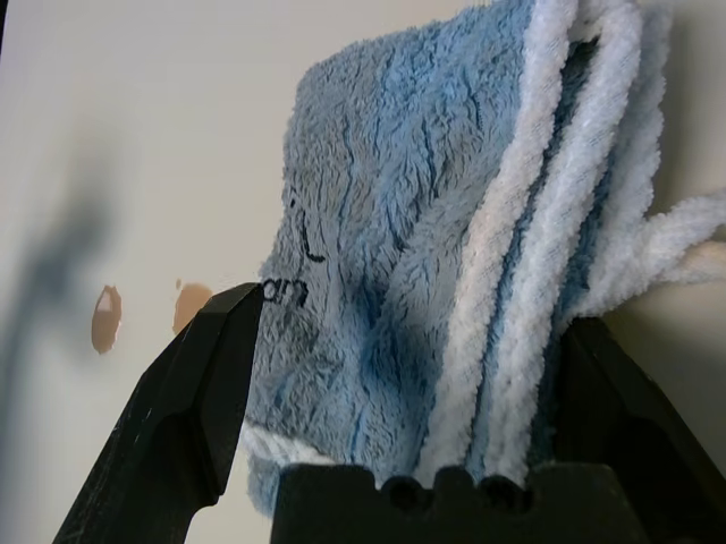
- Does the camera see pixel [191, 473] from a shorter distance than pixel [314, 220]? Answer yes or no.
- Yes.
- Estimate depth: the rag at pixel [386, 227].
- Roughly 0.130 m.
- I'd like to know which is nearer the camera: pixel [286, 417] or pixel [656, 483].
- Pixel [656, 483].
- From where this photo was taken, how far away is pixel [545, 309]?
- Roughly 0.098 m.
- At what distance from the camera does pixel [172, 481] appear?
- Roughly 0.074 m.
